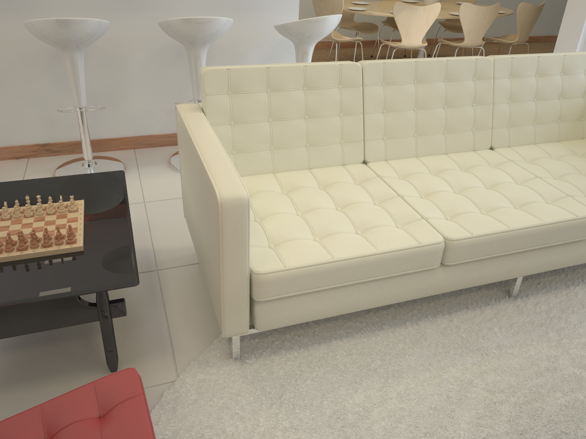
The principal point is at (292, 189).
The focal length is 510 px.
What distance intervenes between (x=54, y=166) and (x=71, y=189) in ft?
4.33

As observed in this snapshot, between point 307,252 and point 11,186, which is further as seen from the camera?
point 11,186

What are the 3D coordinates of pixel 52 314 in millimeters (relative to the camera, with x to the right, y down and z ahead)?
(-798, 416, 1684)

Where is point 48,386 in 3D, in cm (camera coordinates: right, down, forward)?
(-87, 70, 180)

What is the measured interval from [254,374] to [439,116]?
5.28 feet

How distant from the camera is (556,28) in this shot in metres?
8.41

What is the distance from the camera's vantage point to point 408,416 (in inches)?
68.8

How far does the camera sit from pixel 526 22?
5.59 meters

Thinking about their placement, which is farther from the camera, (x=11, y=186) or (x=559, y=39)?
(x=559, y=39)

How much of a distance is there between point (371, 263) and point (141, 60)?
93.3 inches

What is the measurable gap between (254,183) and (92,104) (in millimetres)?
1775

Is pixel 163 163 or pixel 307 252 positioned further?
pixel 163 163

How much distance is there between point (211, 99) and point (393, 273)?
42.7 inches

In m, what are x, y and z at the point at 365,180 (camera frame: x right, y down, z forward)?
(0.35, -0.04, 2.41)

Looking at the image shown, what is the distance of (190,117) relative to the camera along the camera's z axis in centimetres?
218

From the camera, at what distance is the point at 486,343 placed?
2.08 meters

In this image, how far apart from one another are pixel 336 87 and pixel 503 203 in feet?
3.07

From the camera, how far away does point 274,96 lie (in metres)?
2.35

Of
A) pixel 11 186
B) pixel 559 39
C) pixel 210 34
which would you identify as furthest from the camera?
pixel 559 39

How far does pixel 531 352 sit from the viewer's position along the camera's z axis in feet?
6.71

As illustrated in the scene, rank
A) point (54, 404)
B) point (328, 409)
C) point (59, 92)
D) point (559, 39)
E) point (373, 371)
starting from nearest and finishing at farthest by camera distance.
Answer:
1. point (54, 404)
2. point (328, 409)
3. point (373, 371)
4. point (59, 92)
5. point (559, 39)

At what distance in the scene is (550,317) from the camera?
2.24 meters

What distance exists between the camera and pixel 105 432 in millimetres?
1224
